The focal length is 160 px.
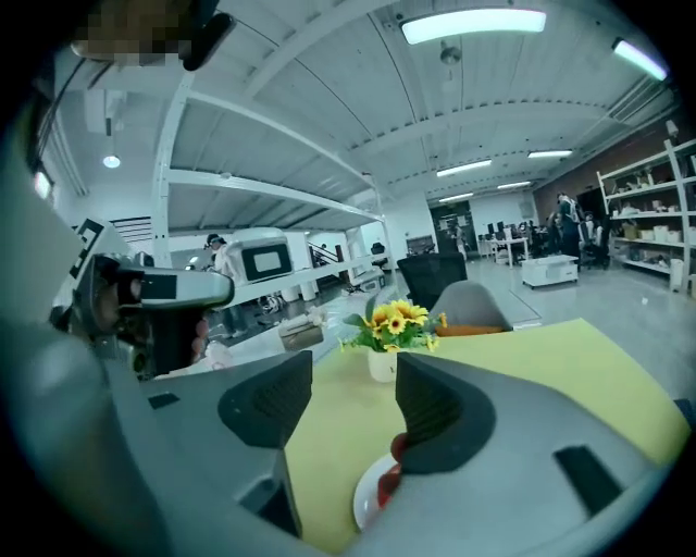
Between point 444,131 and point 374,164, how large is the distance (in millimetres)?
1503

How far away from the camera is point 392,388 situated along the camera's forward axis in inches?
12.30

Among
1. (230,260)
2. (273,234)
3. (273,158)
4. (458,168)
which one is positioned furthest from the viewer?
(458,168)

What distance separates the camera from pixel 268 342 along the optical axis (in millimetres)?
926

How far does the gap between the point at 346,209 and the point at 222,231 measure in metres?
0.894

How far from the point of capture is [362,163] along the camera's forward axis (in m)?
2.938

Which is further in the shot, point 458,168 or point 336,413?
point 458,168

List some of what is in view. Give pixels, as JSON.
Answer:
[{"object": "apple", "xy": [397, 448]}]

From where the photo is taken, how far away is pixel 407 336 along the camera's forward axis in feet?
1.067

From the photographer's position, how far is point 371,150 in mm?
2360

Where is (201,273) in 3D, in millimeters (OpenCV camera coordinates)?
(-129, -1, 113)

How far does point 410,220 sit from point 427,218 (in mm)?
539

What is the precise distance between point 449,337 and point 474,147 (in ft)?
13.329

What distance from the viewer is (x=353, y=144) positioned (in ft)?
7.558

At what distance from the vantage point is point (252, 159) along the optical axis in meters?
0.887

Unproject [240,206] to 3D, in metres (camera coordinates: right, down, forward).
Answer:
(-0.598, -0.367, 0.750)

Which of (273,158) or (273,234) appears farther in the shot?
(273,158)

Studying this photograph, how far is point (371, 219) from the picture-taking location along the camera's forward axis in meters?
1.701
